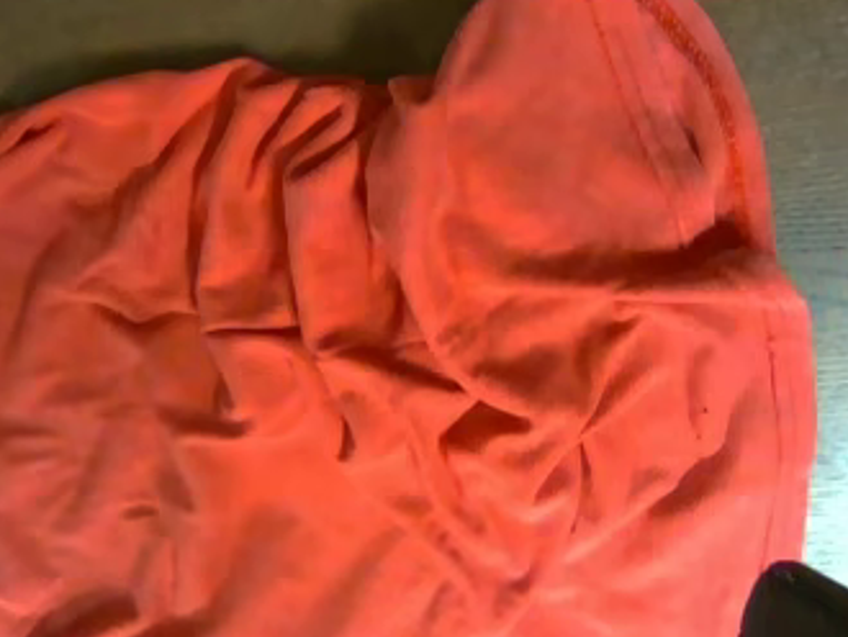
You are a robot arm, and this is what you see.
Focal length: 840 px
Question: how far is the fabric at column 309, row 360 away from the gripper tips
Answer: 22.0 centimeters

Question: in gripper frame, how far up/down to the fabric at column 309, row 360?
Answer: down 8.1 centimeters

